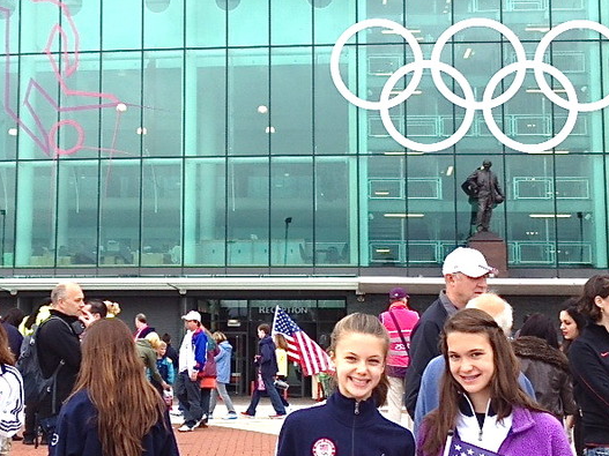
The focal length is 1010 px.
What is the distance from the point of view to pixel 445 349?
3741 mm

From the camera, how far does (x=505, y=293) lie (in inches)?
1149

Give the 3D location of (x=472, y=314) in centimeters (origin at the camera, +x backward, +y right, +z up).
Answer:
(-377, 62, -32)

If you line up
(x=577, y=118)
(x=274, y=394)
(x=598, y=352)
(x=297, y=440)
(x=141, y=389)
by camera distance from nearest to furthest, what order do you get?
1. (x=297, y=440)
2. (x=141, y=389)
3. (x=598, y=352)
4. (x=274, y=394)
5. (x=577, y=118)

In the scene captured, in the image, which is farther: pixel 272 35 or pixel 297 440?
pixel 272 35

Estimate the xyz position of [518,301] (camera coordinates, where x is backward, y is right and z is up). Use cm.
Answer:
(-2974, 621, -215)

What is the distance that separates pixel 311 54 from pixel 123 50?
5818 mm

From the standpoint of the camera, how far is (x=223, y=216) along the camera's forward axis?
30124 mm

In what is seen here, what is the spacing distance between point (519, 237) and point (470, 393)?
26.5 meters

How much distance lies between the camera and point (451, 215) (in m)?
29.7

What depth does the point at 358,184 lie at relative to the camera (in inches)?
1174

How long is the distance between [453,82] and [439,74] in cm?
47

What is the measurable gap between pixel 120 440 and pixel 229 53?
27090 millimetres

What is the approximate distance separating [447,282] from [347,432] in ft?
8.15

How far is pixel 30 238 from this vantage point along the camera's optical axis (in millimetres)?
30600

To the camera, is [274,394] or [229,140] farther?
[229,140]

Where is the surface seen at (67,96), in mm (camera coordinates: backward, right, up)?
(-30844, -7282, 4050)

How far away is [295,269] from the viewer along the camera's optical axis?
29756mm

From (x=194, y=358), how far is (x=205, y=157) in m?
13.4

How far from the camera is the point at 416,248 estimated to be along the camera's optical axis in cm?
2973

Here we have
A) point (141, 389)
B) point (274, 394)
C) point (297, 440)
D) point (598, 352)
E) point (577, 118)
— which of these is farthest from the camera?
point (577, 118)

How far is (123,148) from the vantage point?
30.5m

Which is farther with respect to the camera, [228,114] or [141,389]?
[228,114]
